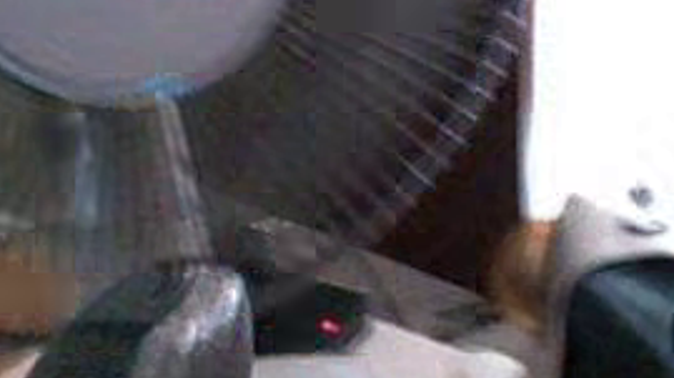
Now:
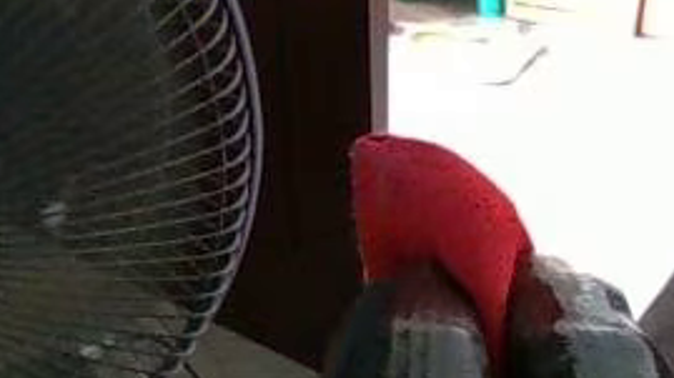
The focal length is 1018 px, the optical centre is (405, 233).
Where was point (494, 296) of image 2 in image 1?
on the gripper
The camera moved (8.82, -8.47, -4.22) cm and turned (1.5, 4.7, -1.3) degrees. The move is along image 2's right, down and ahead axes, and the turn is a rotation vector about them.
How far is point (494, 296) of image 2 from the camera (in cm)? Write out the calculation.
Same point in image 1: it moves with the camera, so can't triangulate
Depth: about 8.2 cm
